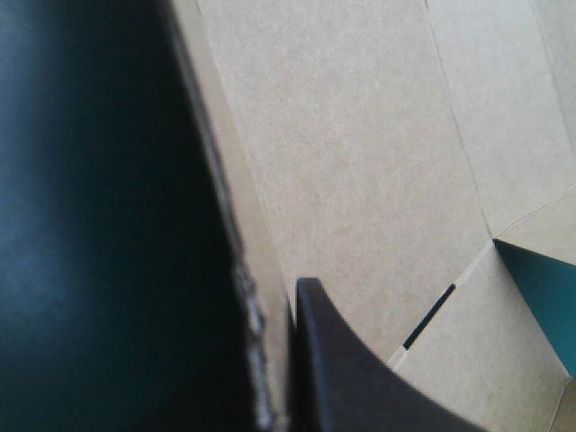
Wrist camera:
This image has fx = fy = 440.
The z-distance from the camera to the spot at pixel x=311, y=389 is 7 cm.
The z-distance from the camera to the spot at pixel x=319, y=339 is 8 cm.
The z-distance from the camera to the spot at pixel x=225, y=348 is 8 cm.
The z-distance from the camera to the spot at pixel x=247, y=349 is 8 cm.
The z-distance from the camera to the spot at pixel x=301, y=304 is 10 cm.
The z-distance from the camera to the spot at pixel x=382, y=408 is 6 cm.
